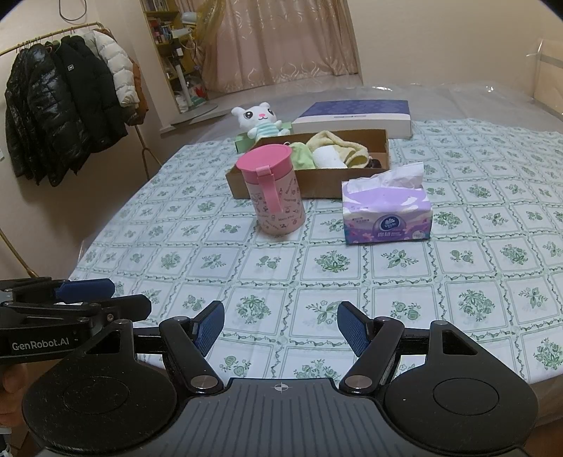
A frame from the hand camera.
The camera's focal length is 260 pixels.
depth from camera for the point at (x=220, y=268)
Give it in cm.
42.7 centimetres
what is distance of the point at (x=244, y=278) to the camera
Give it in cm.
40.0 centimetres
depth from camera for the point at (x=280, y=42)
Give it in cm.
174.3 centimetres
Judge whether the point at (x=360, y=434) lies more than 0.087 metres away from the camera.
No
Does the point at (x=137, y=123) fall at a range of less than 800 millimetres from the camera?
No
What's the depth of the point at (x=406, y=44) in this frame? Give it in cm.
102.5 centimetres
